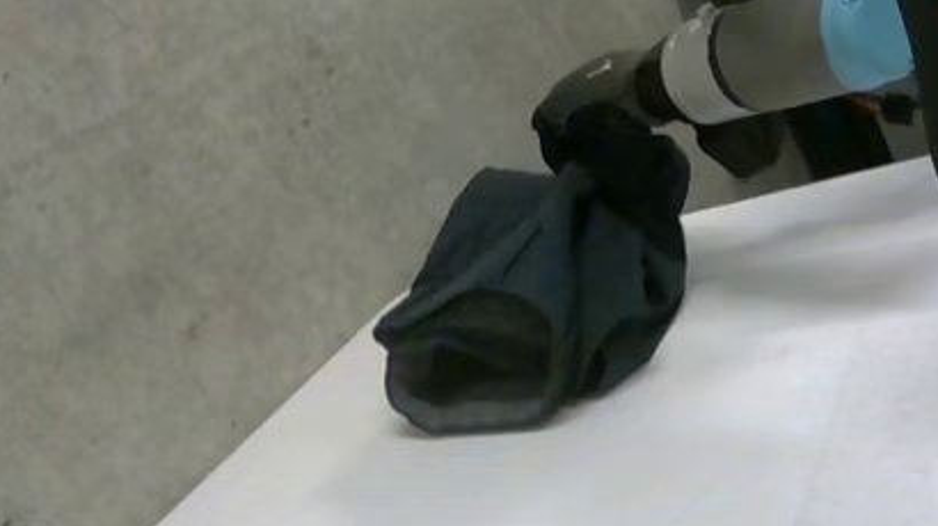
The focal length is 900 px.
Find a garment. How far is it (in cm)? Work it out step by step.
Location: (552, 282)
Opposite edges: (455, 434), (648, 131)
Size in the image = √((648 − 455)² + (434 − 131)²) = 359 px
Real size ≈ 23.9 cm
Distance = focal length × real size ÷ size in the image = 900 × 23.9 ÷ 359 = 59.9 cm
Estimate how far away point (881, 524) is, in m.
0.356
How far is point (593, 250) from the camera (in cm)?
58.6
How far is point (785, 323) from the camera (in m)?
0.528
